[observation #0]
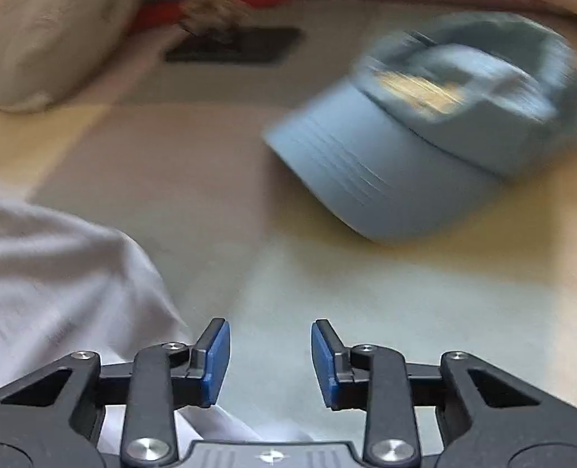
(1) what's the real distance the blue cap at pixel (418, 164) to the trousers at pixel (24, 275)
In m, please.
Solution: 0.283 m
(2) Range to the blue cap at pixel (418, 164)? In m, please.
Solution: 0.234 m
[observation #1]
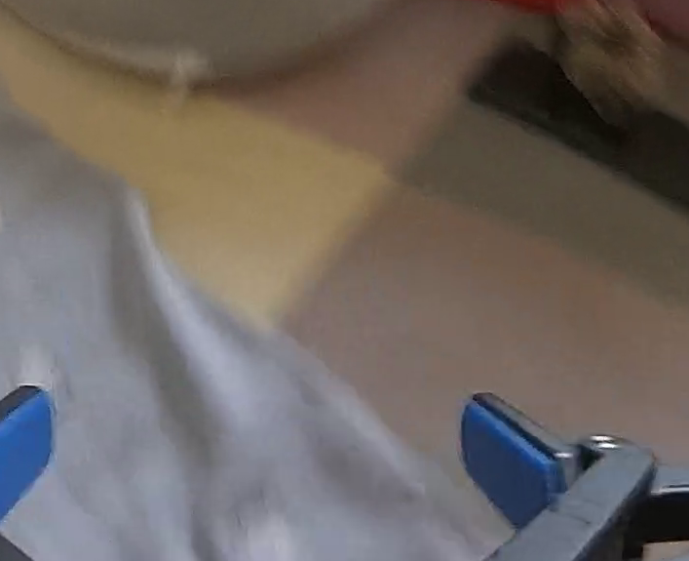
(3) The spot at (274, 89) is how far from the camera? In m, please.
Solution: 0.350 m
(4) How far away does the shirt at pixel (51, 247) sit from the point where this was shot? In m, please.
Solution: 0.271 m
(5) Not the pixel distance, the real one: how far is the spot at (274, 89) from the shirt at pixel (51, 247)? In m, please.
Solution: 0.139 m
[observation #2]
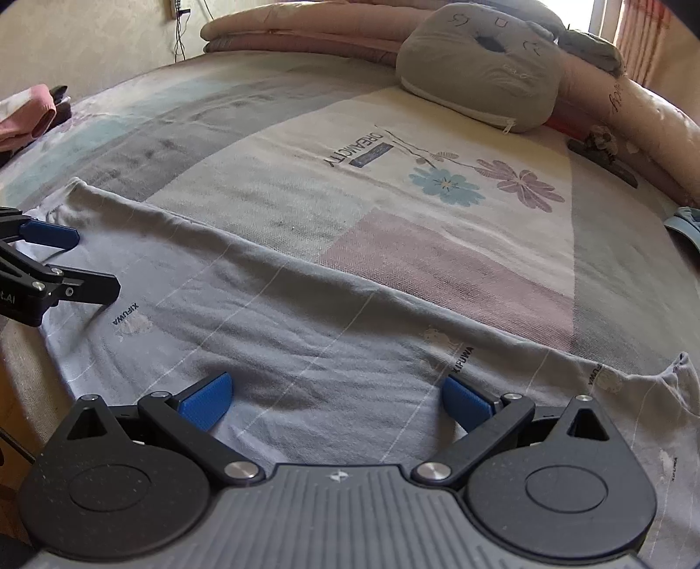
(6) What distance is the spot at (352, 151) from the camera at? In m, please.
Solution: 0.307 m
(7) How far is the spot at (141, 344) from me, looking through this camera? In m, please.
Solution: 0.152 m
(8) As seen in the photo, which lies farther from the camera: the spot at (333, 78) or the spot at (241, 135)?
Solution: the spot at (333, 78)
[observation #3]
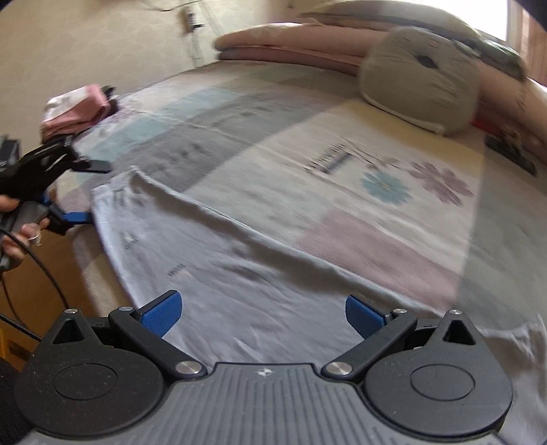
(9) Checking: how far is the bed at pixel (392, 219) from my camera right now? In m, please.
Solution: 0.276 m
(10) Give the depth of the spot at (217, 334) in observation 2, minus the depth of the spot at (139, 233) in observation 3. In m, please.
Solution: -0.130 m
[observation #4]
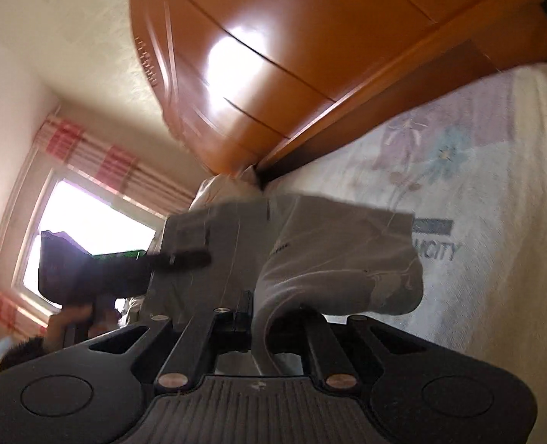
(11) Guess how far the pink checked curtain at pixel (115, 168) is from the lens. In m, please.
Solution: 2.261 m
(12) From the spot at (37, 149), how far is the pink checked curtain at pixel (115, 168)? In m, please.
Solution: 0.935 m
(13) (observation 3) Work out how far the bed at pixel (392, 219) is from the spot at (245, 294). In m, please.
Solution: 0.192 m
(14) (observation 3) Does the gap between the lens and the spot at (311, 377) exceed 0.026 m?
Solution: yes
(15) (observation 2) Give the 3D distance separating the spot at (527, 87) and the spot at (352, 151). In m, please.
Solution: 0.368 m
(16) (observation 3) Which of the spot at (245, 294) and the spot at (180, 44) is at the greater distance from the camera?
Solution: the spot at (180, 44)
